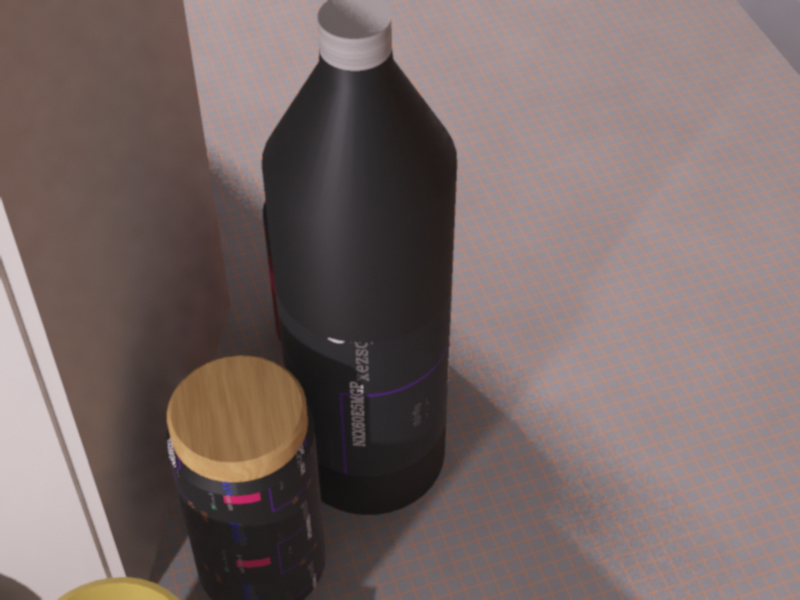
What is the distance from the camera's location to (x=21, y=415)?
55.5cm

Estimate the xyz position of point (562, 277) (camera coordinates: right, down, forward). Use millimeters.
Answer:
(106, -15, 849)

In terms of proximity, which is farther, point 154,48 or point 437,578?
point 437,578

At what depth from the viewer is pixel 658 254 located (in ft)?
2.829

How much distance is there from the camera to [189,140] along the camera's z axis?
0.695 m

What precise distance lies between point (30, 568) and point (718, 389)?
41.0 cm

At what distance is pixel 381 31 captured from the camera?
519 mm

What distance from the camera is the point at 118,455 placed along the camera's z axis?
0.628 meters

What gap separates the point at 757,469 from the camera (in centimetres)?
75.3

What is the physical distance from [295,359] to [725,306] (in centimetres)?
31.8

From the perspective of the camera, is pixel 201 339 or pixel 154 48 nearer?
pixel 154 48

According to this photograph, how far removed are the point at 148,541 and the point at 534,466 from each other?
22.2cm

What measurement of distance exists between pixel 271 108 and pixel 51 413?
1.471 ft

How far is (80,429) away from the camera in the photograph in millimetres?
568

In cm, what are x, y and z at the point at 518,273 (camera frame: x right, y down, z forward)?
(7.7, -1.7, 85.1)

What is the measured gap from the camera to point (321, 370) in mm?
640
